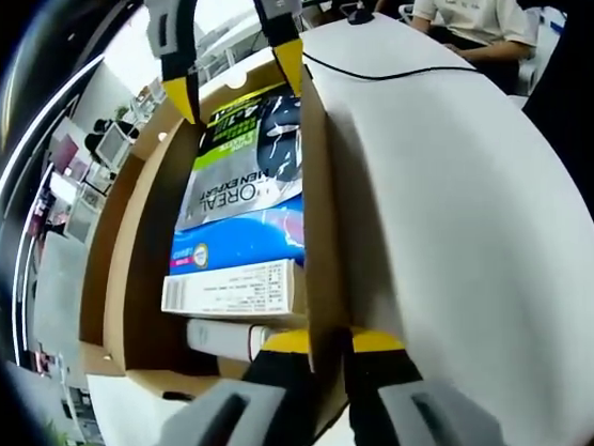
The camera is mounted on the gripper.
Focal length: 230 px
Operator: Give me the depth of the white table at (471, 237). Measure in inches. Return JSON.
Robot: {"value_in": 5.2}
Operator: Give me the depth of the white carton at (231, 289). Measure in inches. Return JSON.
Robot: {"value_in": 4.7}
Operator: Give me the depth of the spot at pixel (277, 89). Measure in inches. Return JSON.
Robot: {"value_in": 8.1}
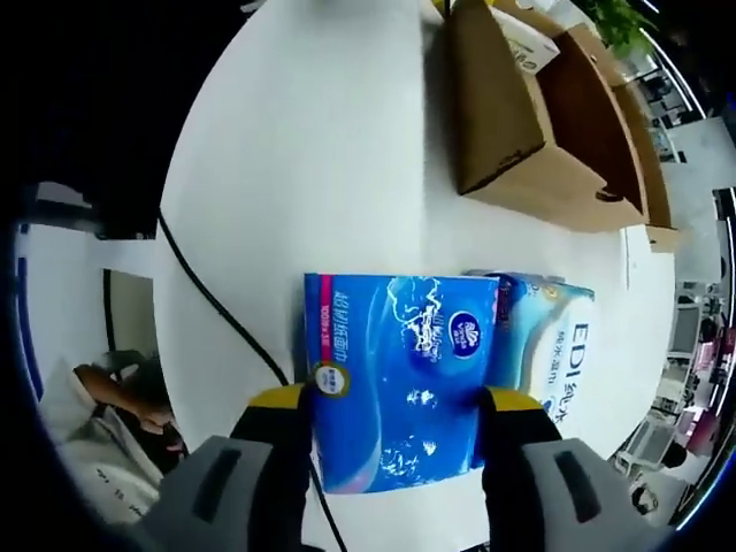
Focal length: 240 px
Operator: Give me the depth of the lighter blue pack at (550, 334). Measure in inches. Return JSON.
Robot: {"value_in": 4.5}
Operator: Give me the depth of the blue tissue pack at (398, 378). Measure in inches. Return JSON.
Robot: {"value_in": 3.9}
Operator: Give me the depth of the spot at pixel (327, 93). Measure in inches. Return JSON.
Robot: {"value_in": 5.9}
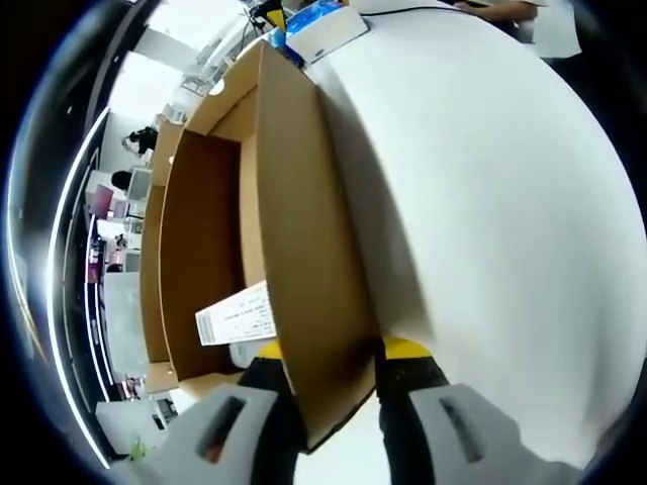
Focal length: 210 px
Operator: Give me the depth of the white table at (486, 231). Measure in inches. Return JSON.
Robot: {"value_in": 4.3}
Operator: Give me the depth of the box at (304, 263). Measure in inches. Return JSON.
Robot: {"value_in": 3.6}
Operator: Give me the depth of the white label at (235, 315). Measure in inches. Return JSON.
Robot: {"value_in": 4.4}
